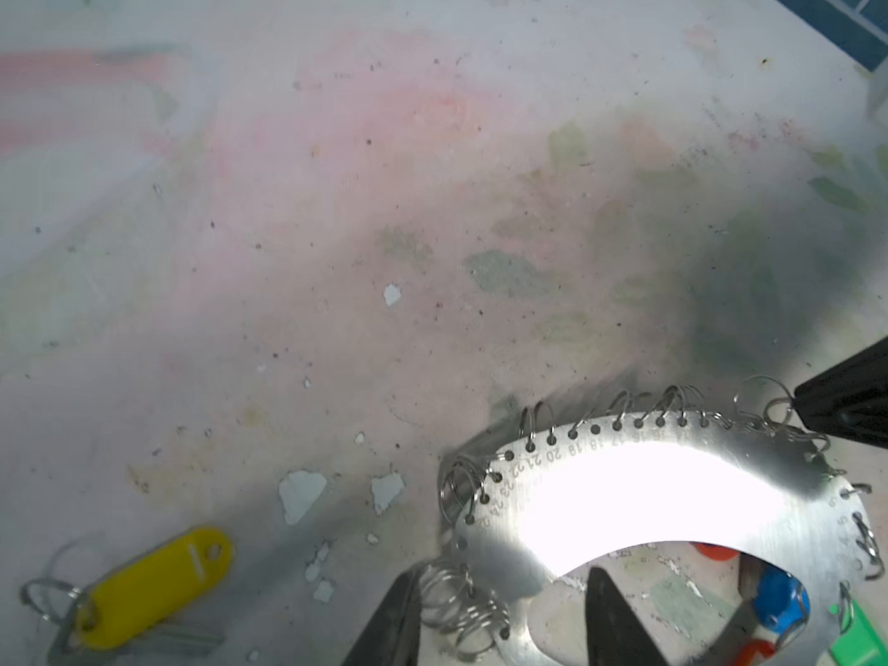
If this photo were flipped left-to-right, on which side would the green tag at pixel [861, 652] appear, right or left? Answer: left
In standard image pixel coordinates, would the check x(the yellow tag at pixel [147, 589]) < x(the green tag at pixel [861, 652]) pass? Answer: yes
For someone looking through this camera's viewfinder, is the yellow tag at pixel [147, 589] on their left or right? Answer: left
